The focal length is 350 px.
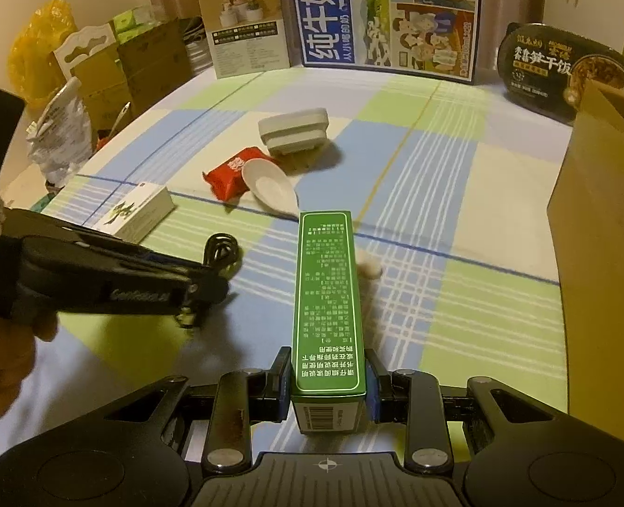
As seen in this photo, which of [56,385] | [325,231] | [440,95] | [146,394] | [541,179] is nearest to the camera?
[146,394]

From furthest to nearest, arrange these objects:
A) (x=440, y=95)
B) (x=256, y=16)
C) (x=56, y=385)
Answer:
(x=256, y=16)
(x=440, y=95)
(x=56, y=385)

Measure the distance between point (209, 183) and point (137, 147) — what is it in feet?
0.592

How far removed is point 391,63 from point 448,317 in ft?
1.388

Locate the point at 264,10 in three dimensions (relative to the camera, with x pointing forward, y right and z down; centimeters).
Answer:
(45.5, -8.0, -38.7)

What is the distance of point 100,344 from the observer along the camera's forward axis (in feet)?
0.729

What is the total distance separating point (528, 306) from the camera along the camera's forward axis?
203 millimetres

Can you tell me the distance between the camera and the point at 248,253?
0.266 meters

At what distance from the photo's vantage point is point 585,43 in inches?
11.04

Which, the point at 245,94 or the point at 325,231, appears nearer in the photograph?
the point at 325,231

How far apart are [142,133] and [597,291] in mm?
544

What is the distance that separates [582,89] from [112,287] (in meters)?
0.524

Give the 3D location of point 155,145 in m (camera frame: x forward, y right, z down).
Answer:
(0.417, -0.209, -0.145)

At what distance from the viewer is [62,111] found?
0.842 m

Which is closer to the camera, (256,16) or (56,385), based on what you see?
(56,385)

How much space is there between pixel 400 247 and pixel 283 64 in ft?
1.437

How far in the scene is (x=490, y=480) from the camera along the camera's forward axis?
4.4 centimetres

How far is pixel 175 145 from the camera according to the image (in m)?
0.406

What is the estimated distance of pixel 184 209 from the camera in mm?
317

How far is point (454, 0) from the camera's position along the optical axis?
350mm

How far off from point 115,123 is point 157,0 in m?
1.009

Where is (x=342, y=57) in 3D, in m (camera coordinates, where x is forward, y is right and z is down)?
(0.492, 0.044, -0.313)
